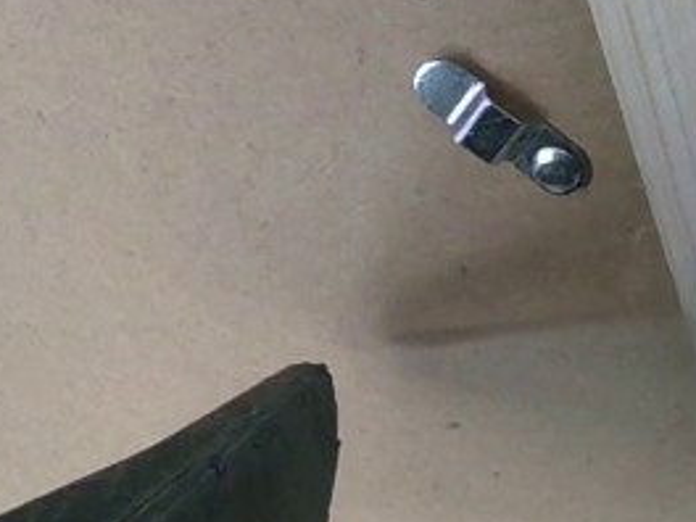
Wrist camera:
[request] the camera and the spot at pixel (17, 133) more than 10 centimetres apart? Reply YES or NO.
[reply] YES
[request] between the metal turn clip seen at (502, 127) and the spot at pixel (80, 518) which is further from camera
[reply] the metal turn clip seen at (502, 127)
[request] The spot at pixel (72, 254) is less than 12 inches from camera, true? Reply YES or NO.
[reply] YES
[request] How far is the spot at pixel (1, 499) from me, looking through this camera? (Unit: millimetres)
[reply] 260 millimetres
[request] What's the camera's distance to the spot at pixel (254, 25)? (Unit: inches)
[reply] 6.2 inches
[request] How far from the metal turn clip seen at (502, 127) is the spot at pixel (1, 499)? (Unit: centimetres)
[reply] 15.9 centimetres
